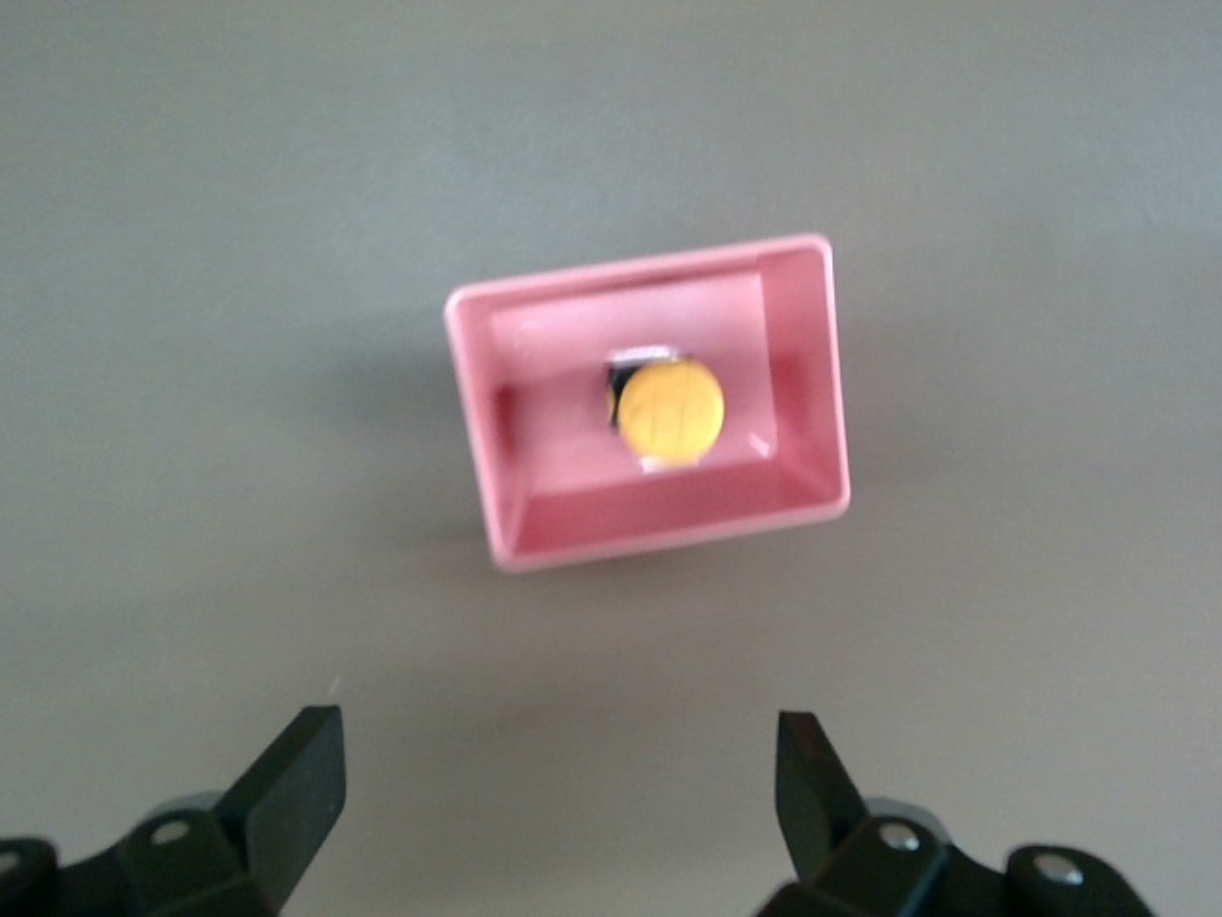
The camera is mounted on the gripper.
**Question:** What should the robot do to move the pink bin at pixel (566, 491) to where the yellow button at pixel (673, 405) is? Give the distances along the camera's left/right, up/down and forward/back. Round it.
**Answer:** 4 cm to the right, 3 cm up, 9 cm back

**Question:** Please say whether the yellow button is too wide for gripper fingers that open to 5 cm.
**Answer:** No

